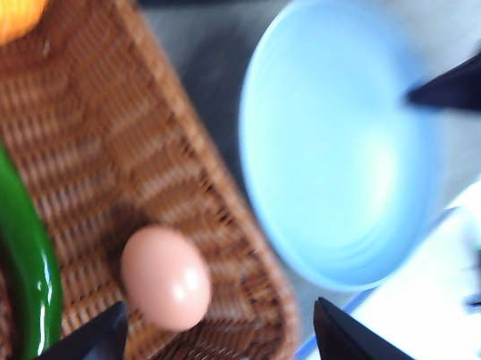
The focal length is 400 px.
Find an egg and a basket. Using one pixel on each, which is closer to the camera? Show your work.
Egg: pixel (165, 273), depth ≈ 20.9 cm
Basket: pixel (85, 104), depth ≈ 24.6 cm
Comparison: 20.9 < 24.6
Answer: egg
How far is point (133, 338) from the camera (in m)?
0.233
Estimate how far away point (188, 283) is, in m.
0.212
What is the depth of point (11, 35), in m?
0.216
